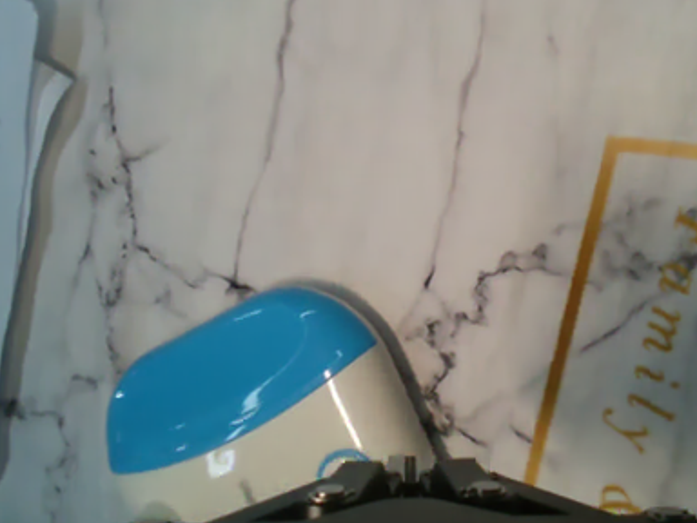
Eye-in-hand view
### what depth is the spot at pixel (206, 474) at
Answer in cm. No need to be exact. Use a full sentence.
Seen from the camera, the spot at pixel (206, 474) lies at a depth of 36 cm.

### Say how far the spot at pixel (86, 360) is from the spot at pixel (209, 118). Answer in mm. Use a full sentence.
The spot at pixel (209, 118) lies at a distance from the spot at pixel (86, 360) of about 144 mm.

